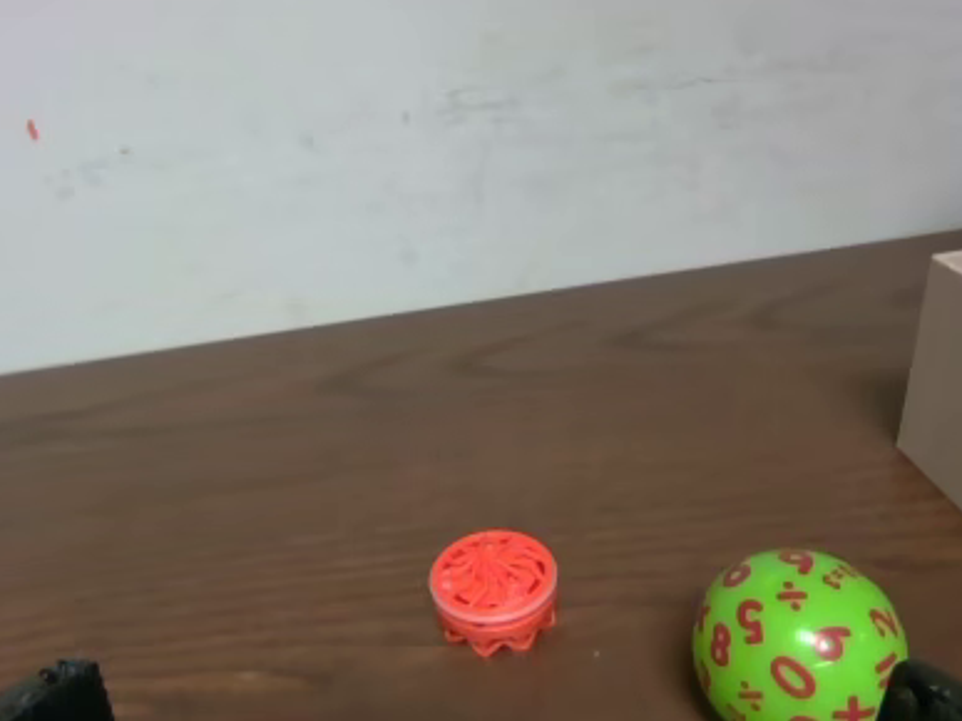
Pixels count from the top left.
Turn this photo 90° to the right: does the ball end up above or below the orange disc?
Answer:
Below.
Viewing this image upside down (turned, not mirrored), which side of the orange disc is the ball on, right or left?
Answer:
Left.
